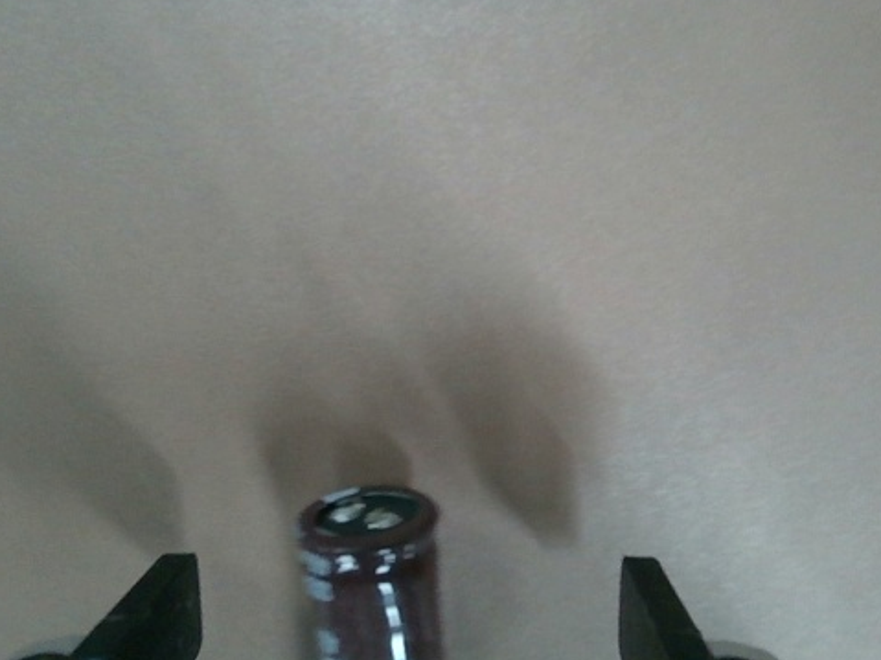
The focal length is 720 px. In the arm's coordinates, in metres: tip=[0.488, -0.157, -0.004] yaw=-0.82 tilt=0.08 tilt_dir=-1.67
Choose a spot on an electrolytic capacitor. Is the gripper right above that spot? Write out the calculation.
Electrolytic capacitor: at (377, 614)
Spot straight below the gripper: (409, 595)
Gap right in the picture ≈ -0.006 m
Gap up in the picture ≈ 0.010 m (as if seen from straight overhead; perspective puts the point's pixel below the landing spot)
Picture right, in the arm's axes = (cos(yaw), sin(yaw)) = (cos(-0.82), sin(-0.82)) = (0.682, -0.731)
Picture up, in the arm's axes = (-sin(yaw), cos(yaw)) = (0.731, 0.682)
Move = gap right × picture right + gap up × picture up = -0.006 × (0.682, -0.731) + 0.010 × (0.731, 0.682) = (0.003, 0.011) m
New position = tip + move = (0.488, -0.157) + (0.003, 0.011) = (0.491, -0.146) m
Length of the move = √(0.003² + 0.011²) = 0.011 m
Lined up (within 0.02 m)? 0.011 < 0.02, so yes
